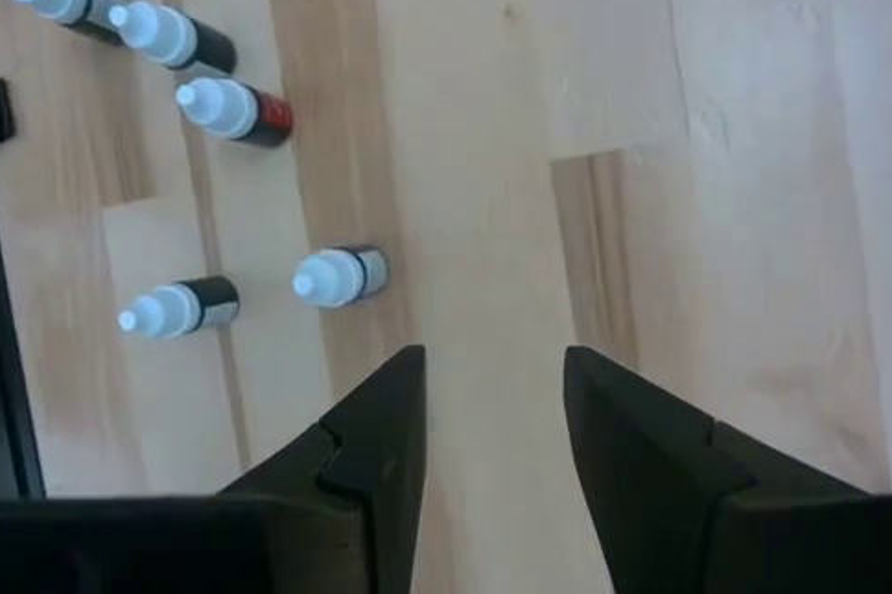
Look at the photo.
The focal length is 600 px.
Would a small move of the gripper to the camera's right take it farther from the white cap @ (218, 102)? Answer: yes
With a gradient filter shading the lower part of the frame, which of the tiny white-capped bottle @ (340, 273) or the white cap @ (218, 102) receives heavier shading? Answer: the tiny white-capped bottle
